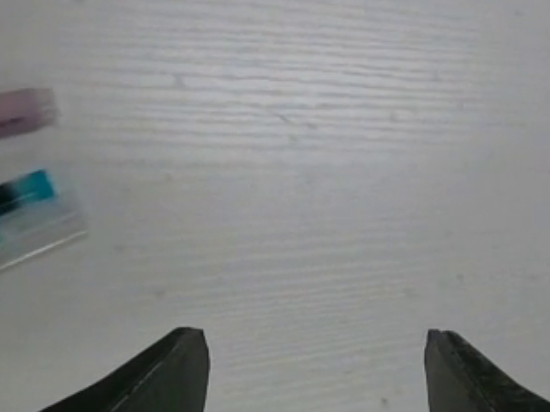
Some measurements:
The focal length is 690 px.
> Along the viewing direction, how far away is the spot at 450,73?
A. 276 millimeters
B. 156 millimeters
A. 276 millimeters
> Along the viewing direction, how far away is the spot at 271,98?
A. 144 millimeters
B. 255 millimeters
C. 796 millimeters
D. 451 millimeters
B. 255 millimeters
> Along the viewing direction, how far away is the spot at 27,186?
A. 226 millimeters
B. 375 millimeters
A. 226 millimeters
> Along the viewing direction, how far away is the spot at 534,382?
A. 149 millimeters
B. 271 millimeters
B. 271 millimeters
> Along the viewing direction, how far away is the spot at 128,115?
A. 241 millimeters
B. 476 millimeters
A. 241 millimeters
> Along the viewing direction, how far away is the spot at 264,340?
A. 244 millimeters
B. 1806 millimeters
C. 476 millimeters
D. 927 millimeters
A. 244 millimeters
